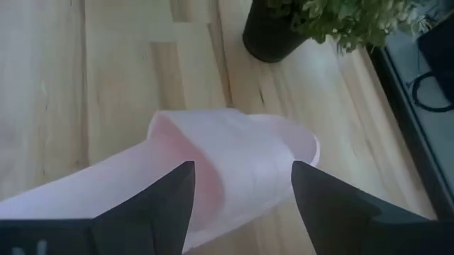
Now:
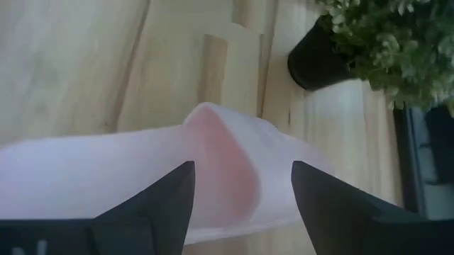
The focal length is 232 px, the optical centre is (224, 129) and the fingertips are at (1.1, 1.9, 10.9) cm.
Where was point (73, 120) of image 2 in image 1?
[43, 169]
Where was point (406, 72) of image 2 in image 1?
[342, 13]
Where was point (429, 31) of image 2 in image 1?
out of view
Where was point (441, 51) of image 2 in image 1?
out of view
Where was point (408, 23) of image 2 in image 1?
out of view
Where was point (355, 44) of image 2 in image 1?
[285, 2]
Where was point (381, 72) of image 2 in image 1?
[321, 22]
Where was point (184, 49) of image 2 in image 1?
[133, 64]
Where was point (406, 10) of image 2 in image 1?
out of view
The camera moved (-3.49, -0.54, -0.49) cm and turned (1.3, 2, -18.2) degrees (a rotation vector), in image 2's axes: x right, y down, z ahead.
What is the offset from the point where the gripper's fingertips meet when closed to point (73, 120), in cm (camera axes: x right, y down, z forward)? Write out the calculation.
In image 1: (43, 169)
Lens distortion: small
Corrected for the turn = (43, 169) rotated by (-1.3, -2, 18.2) degrees = (25, 114)
Shift in x = 25 - 73 = -48 px
Pixels from centre = 25 - 224 = -199 px
Depth = (focal length × move right - pixels from centre × move ahead) / shift = (232 × (-3.49) - (-199) × (-0.49)) / (-48) = (-809.68 - 97.51) / (-48) = -907.19 / (-48) = 18.9 cm
Right of the camera ≈ -12.5 cm
Down from the camera ≈ -0.7 cm
From the fingertips = (right, down, depth) - fingertips = (-12.5, -0.7, 18.9) - (1.1, 1.9, 10.9) = (-13.6, -2.6, 8.0) cm
Between the fingers? no
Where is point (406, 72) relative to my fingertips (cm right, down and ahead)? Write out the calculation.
In image 1: (342, 13)
Lens distortion: small
Corrected for the turn = (342, 13) rotated by (-1.3, -2, 18.2) degrees = (360, 62)
Shift in x = 360 - 406 = -46 px
Pixels from centre = 360 - 224 = 136 px
Depth = (focal length × move right - pixels from centre × move ahead) / shift = (232 × (-3.49) - 136 × (-0.49)) / (-46) = (-809.68 - (-66.64)) / (-46) = -743.04 / (-46) = 16.2 cm
Right of the camera ≈ 12.9 cm
Down from the camera ≈ -4.0 cm
From the fingertips = (right, down, depth) - fingertips = (12.9, -4.0, 16.2) - (1.1, 1.9, 10.9) = (11.8, -5.9, 5.3) cm
Between the fingers? no
